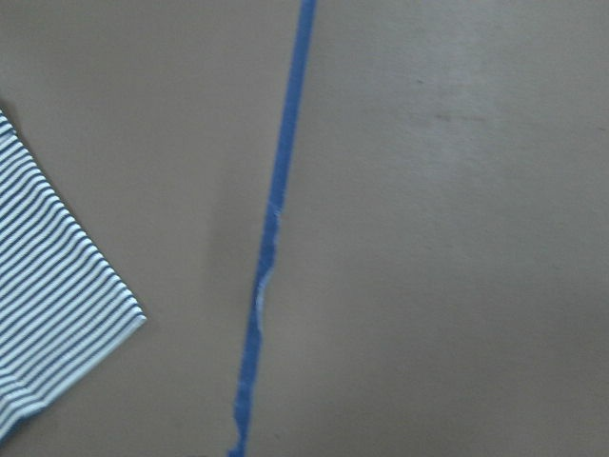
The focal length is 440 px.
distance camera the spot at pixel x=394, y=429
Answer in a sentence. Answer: The z-distance from the camera to the spot at pixel x=394, y=429 is 22.3 centimetres.
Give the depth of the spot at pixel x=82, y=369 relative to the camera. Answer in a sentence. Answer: The spot at pixel x=82, y=369 is at a depth of 24.8 centimetres.
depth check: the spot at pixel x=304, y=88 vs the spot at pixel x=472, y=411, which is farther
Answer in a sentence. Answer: Looking at the spot at pixel x=304, y=88 and the spot at pixel x=472, y=411, the one further back is the spot at pixel x=304, y=88.
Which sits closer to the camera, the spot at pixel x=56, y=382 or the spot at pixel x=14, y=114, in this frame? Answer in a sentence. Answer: Between the spot at pixel x=14, y=114 and the spot at pixel x=56, y=382, the nearer to the camera turns out to be the spot at pixel x=56, y=382.
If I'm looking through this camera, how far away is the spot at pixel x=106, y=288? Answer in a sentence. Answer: The z-distance from the camera to the spot at pixel x=106, y=288 is 25.6 centimetres.
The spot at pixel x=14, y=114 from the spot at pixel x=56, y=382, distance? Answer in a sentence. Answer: The distance of the spot at pixel x=14, y=114 from the spot at pixel x=56, y=382 is about 17.8 centimetres.
